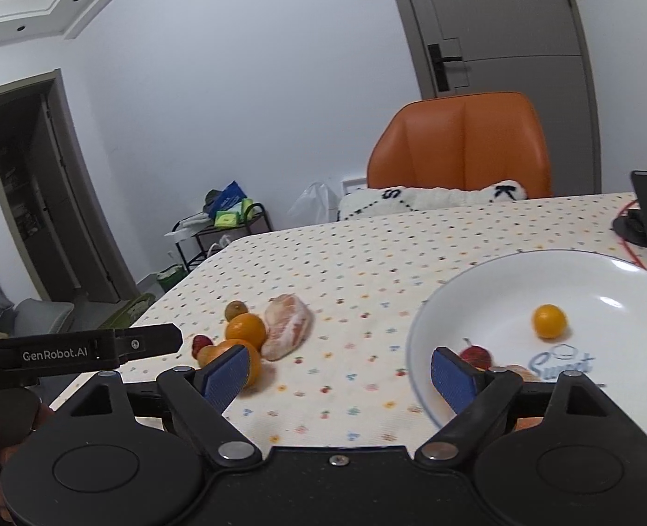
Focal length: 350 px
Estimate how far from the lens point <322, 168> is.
6.0 ft.
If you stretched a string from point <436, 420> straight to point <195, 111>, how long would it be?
7.1 ft.
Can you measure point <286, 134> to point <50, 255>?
9.9 ft.
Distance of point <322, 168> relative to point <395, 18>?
2.9 ft.
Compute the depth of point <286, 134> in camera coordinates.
5.9 ft.
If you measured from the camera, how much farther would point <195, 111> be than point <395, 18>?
1.8 ft.
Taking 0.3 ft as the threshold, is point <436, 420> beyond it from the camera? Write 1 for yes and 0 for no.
1
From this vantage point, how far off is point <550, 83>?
4.0 ft.
